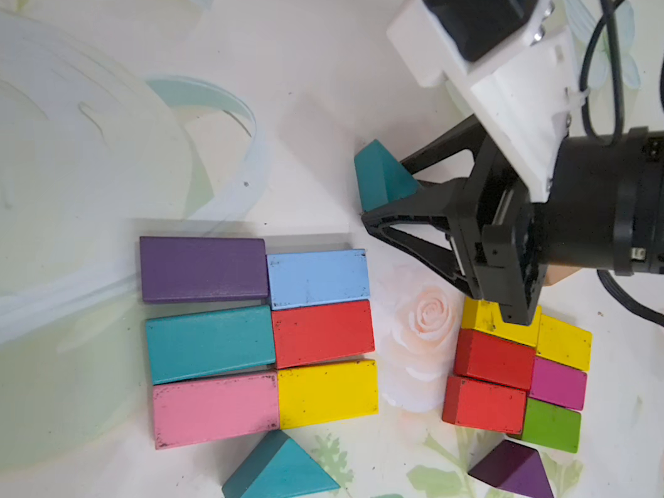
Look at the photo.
The teal block located at (203, 344) — how wide is it in reality? Say it as you would aloud.
Three centimetres.

Camera-to-green brick located at (550, 422) range? Say it as you would aloud.
Thirty-one centimetres.

Based on this photo, what's the distance between the green brick located at (550, 422) and the triangle located at (278, 472)? Say it as you would aloud.
Twenty-one centimetres.

How far off is the teal block located at (203, 344) from whoever took this picture? Say it as you would aloud.
Twenty-one centimetres.

